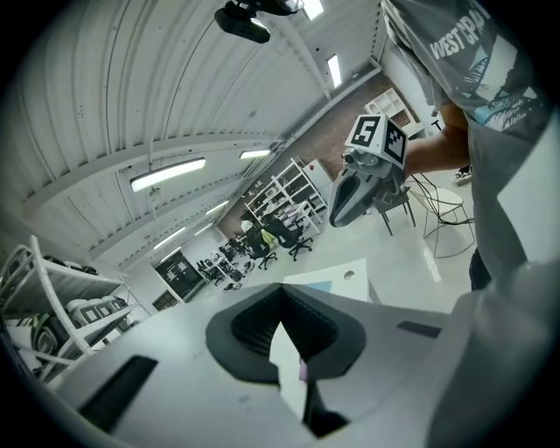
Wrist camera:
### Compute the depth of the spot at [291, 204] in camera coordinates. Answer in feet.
15.3 feet.

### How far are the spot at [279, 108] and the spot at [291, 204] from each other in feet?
9.8 feet.

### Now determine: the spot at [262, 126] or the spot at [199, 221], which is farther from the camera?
The spot at [199, 221].

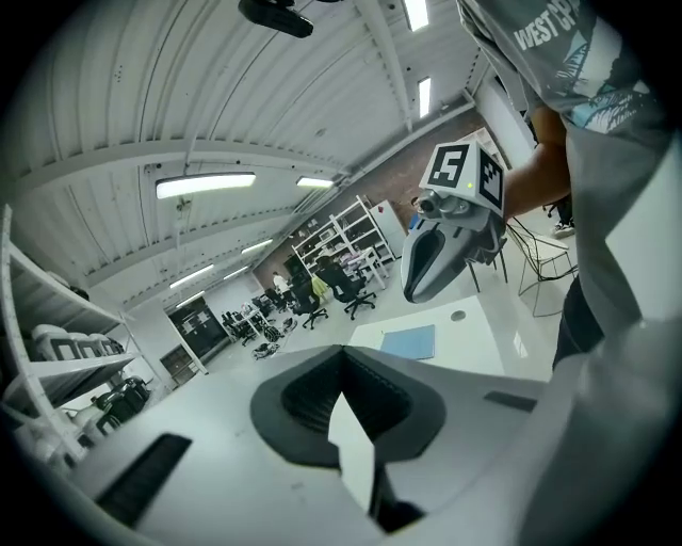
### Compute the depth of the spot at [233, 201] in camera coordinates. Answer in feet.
8.3 feet.

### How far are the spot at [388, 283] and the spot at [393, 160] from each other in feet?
10.8 feet.

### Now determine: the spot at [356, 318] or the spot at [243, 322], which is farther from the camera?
The spot at [243, 322].

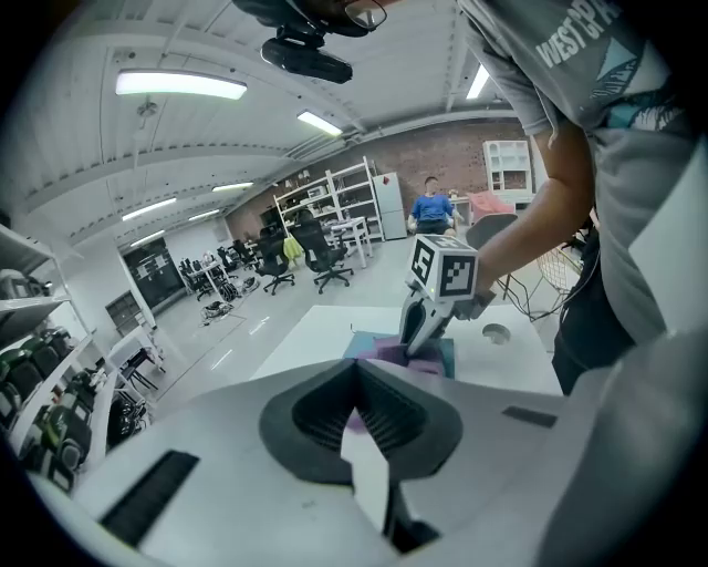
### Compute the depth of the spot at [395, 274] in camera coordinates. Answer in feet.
7.7 feet.

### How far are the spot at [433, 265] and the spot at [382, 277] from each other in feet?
7.2 feet.

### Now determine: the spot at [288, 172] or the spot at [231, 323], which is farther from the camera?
The spot at [288, 172].

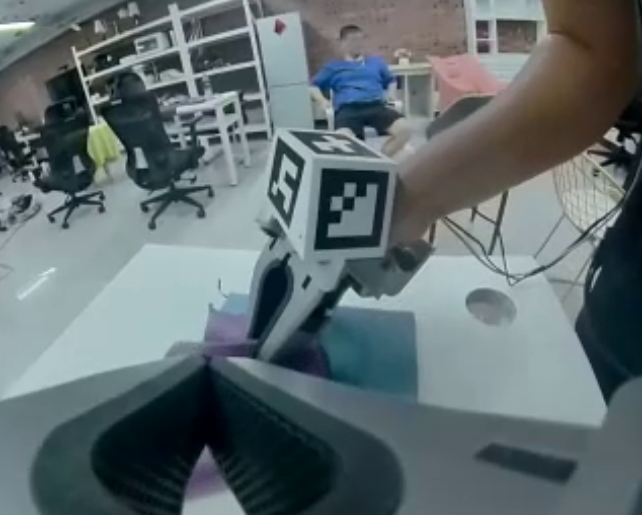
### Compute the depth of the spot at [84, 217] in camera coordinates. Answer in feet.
7.4 feet.

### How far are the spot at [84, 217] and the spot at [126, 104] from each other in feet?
4.6 feet.

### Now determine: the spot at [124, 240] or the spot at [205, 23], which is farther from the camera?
The spot at [205, 23].

